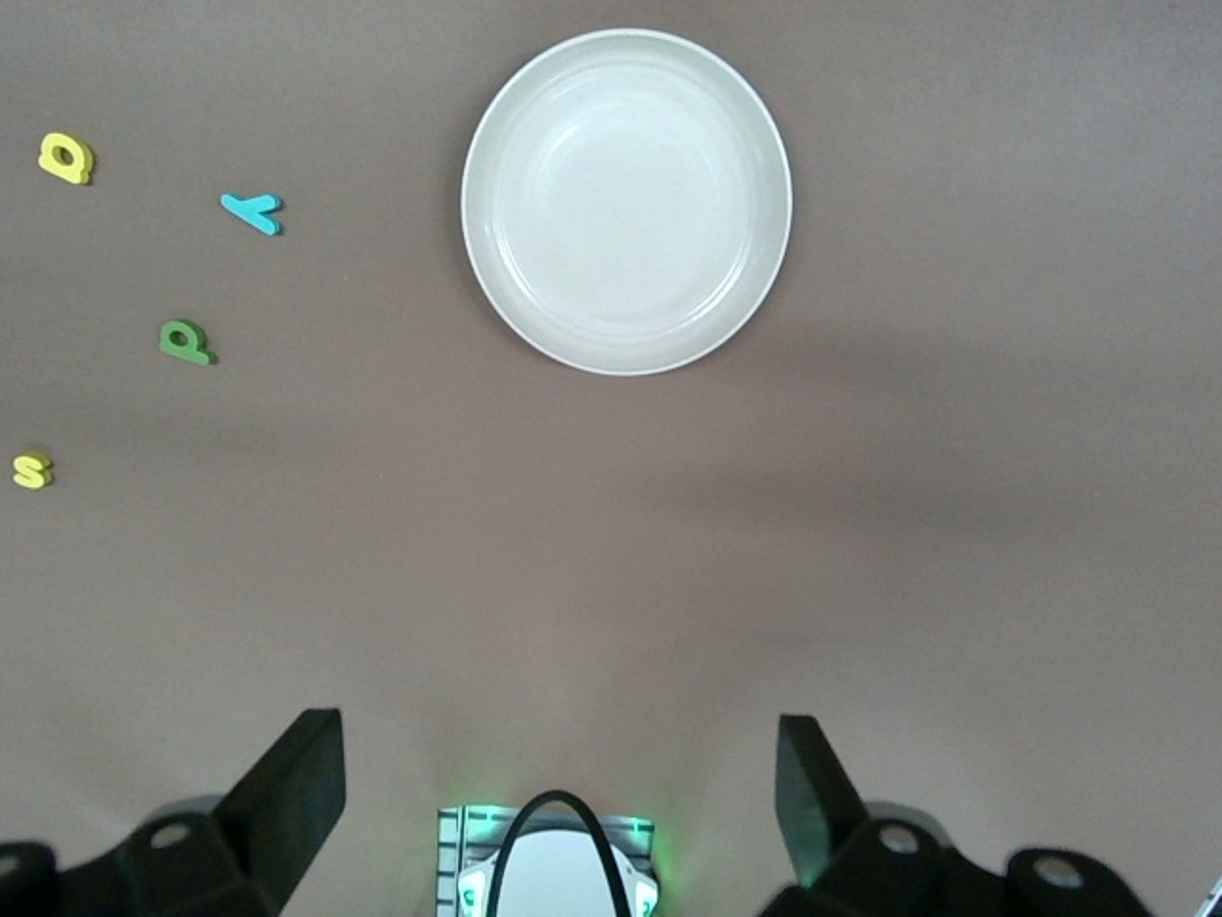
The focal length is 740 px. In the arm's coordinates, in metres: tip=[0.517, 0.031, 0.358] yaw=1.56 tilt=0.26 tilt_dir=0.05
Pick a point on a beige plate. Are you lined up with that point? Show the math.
Beige plate: at (627, 199)
Spot straight below the gripper: (583, 358)
Offset right in the image ≈ 0.030 m
Offset up in the image ≈ 0.097 m
Image right, in the arm's axes = (cos(yaw), sin(yaw)) = (cos(1.56), sin(1.56)) = (0.011, 1.000)
Image up, in the arm's axes = (-sin(yaw), cos(yaw)) = (-1.000, 0.011)
Move = offset right · image right + offset up · image up = 0.030 · (0.011, 1.000) + 0.097 · (-1.000, 0.011) = (-0.097, 0.031) m
Target = tip + move = (0.517, 0.031) + (-0.097, 0.031) = (0.420, 0.062) m
Distance to move = √((-0.097)² + 0.031²) = 0.102 m
Lined up (within 0.02 m)? 0.102 ≥ 0.02, so no
